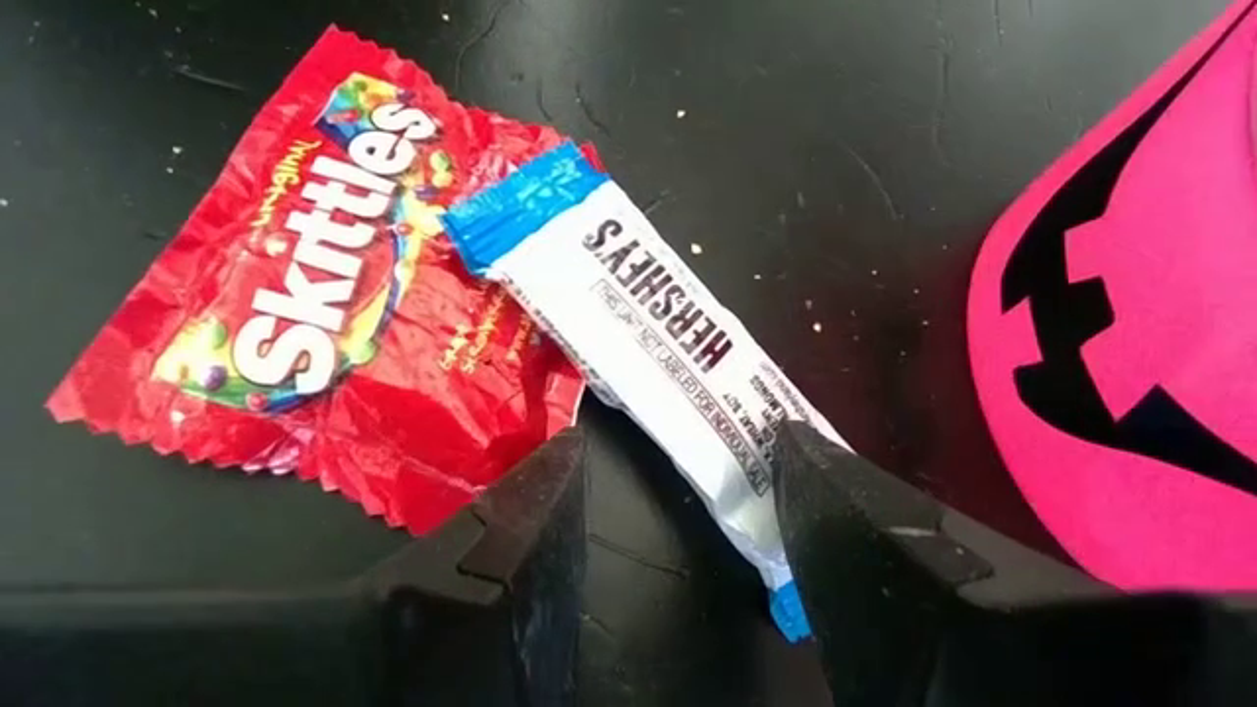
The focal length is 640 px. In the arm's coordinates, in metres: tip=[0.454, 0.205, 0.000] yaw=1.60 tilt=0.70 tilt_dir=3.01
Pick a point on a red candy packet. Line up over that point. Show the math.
Red candy packet: at (307, 350)
Spot straight below the gripper: (688, 458)
Gap right in the image ~ -0.061 m
Gap up in the image ~ 0.013 m
Image right, in the arm's axes = (cos(yaw), sin(yaw)) = (cos(1.60), sin(1.60)) = (-0.029, 1.000)
Image up, in the arm's axes = (-sin(yaw), cos(yaw)) = (-1.000, -0.029)
Move = gap right * image right + gap up * image up = -0.061 * (-0.029, 1.000) + 0.013 * (-1.000, -0.029) = (-0.011, -0.061) m
Target = tip + move = (0.454, 0.205) + (-0.011, -0.061) = (0.443, 0.144) m
Distance to move = sqrt((-0.011)**2 + (-0.061)**2) = 0.062 m
Lined up to begin with (within 0.02 m)? 0.062 >= 0.02, so no
